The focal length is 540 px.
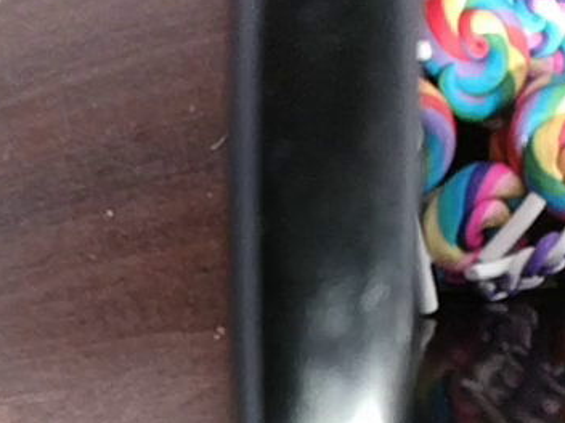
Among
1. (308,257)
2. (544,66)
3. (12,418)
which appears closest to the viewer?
(308,257)

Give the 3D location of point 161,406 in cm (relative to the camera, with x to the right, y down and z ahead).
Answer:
(-3.9, 6.0, 15.9)

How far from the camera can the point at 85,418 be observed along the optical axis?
6.10 inches

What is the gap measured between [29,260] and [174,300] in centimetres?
4.8

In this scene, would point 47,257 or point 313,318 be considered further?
point 47,257

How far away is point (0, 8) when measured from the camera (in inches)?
6.22

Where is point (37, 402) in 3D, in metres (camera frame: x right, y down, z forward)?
(-0.079, 0.059, 0.153)

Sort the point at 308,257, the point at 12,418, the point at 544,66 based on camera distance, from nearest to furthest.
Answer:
the point at 308,257
the point at 544,66
the point at 12,418

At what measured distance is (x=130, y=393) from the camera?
158 millimetres

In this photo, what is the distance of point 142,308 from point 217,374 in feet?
0.102

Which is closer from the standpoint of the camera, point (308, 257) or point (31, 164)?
point (308, 257)

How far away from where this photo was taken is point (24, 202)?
0.156m

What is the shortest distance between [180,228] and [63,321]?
47 millimetres

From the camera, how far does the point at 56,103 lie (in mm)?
159

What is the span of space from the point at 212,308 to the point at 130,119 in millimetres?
64

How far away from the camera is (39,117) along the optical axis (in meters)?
0.158

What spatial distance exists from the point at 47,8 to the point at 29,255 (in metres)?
0.081

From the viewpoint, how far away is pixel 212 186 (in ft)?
0.541

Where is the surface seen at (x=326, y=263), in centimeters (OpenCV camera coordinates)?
(0.3, 0.3, 3.2)

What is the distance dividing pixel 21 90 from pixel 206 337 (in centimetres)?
9.9

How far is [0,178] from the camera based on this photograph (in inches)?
6.12

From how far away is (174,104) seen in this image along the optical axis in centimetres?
16.4

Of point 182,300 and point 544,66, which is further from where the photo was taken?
point 182,300
